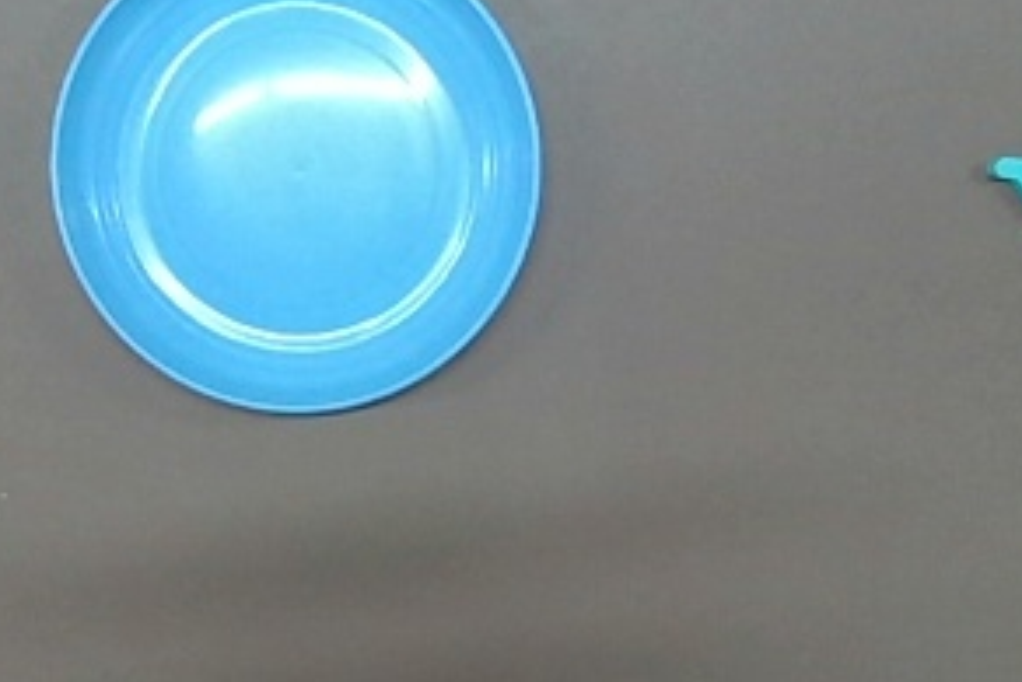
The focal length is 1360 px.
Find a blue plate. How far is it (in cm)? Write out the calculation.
Location: (292, 117)
Opposite edges: (54, 164), (537, 164)
Span in pixels = 537 − 54 = 483 px
Actual span ≈ 19.5 cm
Distance from the camera = focal length × actual span ÷ span in pixels = 1360 × 19.5 ÷ 483 = 54.9 cm
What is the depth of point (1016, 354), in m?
0.57
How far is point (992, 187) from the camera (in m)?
0.57
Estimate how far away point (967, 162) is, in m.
0.57
